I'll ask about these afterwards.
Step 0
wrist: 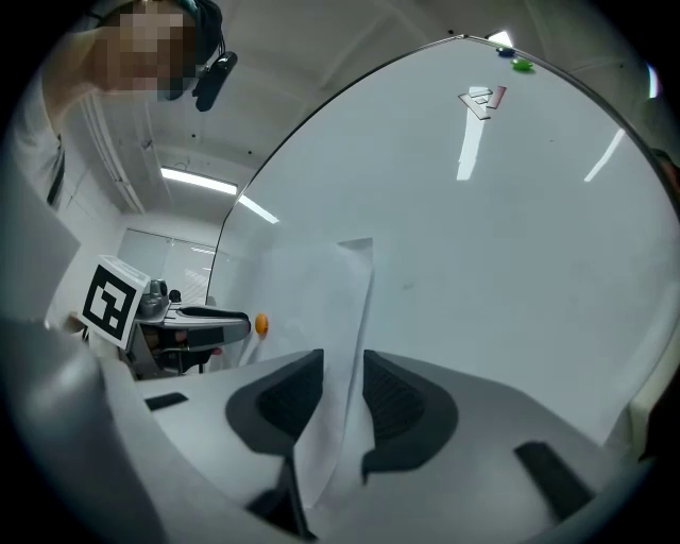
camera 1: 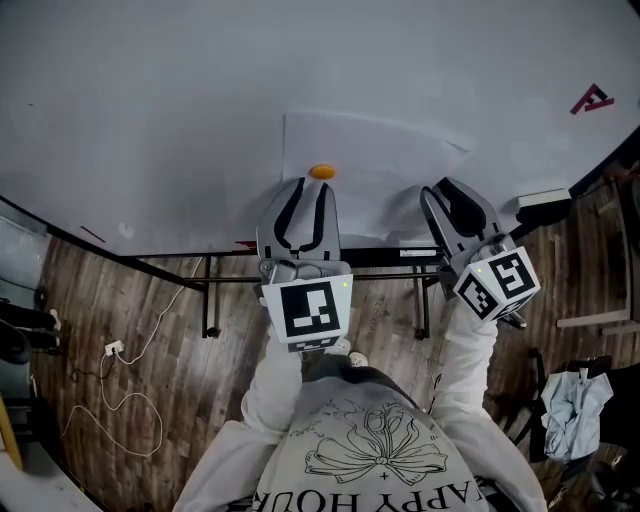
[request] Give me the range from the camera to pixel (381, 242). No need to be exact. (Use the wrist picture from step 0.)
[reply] 12 centimeters.
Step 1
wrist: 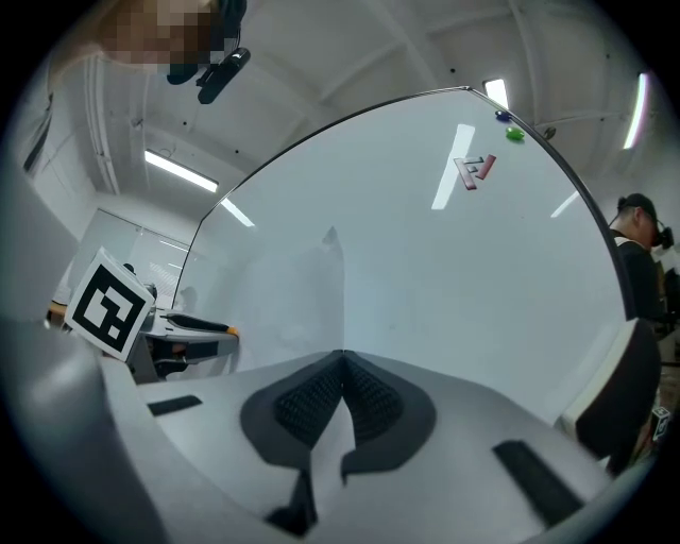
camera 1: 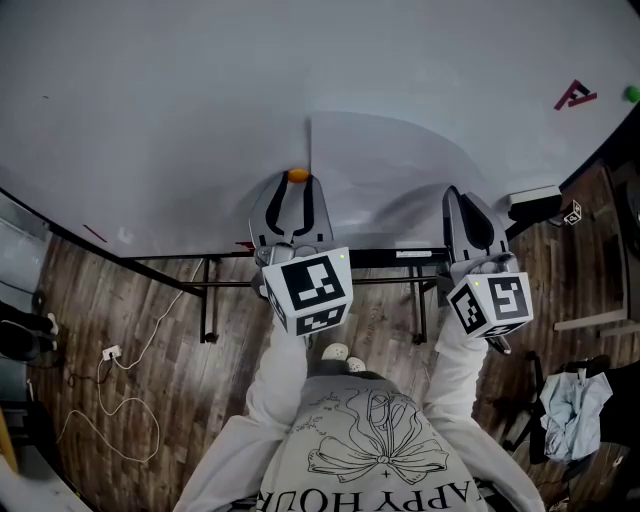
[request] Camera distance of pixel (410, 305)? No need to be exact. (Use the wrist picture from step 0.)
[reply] 10 centimeters.
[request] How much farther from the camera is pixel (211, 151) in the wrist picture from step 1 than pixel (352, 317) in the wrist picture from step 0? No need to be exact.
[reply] 173 centimeters.
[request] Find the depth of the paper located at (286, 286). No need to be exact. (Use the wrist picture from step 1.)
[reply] 20 centimeters.
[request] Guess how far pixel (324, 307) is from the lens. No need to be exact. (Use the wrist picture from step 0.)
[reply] 14 centimeters.
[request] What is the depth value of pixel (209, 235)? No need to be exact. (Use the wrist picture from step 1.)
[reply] 50 centimeters.
